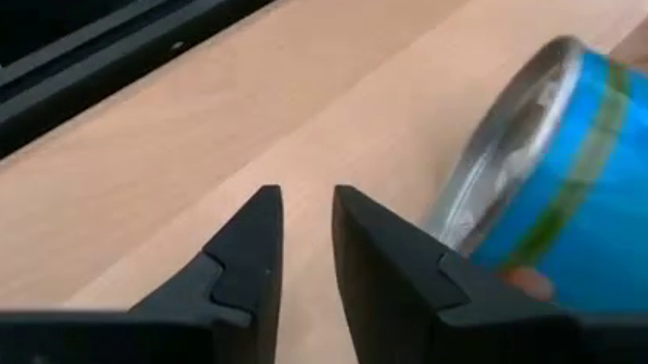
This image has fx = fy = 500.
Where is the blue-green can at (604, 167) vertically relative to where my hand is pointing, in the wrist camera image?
Up by 1.7 centimeters.
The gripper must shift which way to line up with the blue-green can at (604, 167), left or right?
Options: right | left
right
